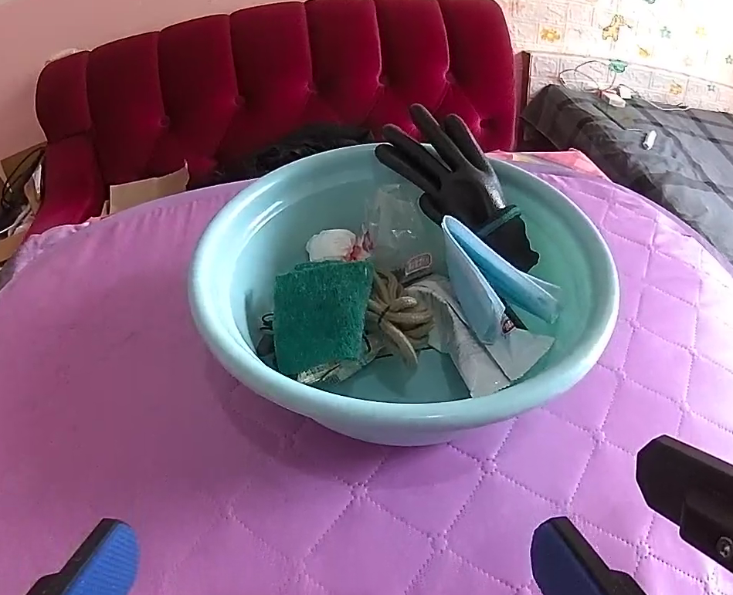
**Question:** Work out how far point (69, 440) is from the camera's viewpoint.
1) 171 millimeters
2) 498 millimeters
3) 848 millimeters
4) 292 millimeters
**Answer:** 4

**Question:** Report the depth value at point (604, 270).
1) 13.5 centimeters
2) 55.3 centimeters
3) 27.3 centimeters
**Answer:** 3

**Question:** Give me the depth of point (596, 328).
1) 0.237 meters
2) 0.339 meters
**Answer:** 1

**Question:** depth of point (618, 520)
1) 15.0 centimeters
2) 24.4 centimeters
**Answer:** 2

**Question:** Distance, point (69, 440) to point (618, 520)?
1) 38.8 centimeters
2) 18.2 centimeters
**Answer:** 1

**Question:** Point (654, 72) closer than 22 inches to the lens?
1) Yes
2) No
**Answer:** 2

